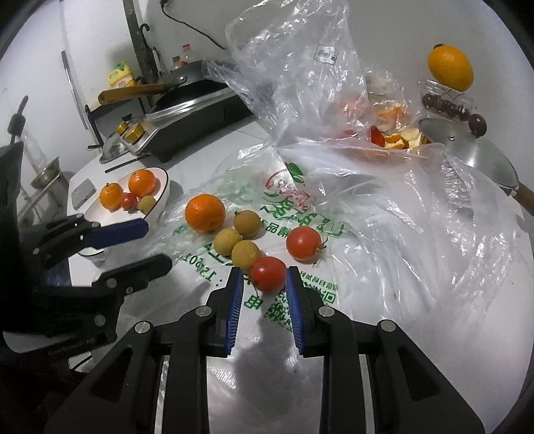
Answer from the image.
**The plastic bag @ (293,66) won't move. To reach it, does the red tomato @ (267,271) go up or down in the image? Return JSON.**
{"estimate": "up"}

**For the plastic bag @ (293,66), the stationary target, which direction must the orange @ (204,210) be moved horizontally in the image? Return JSON.**
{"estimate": "right"}

**If the robot picked up the plastic bag @ (293,66) and carried it to the red tomato @ (267,271), would that object end up farther from the camera or closer to it than where it started? Return JSON.**
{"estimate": "closer"}

**Given a maximum jaw aperture of 1 inch, is the orange @ (204,210) too wide to be grasped between the jaws? Return JSON.**
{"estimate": true}

**In the photo, compared with the orange @ (204,210), is the plastic bag @ (293,66) down or up? Return JSON.**
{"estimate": "up"}

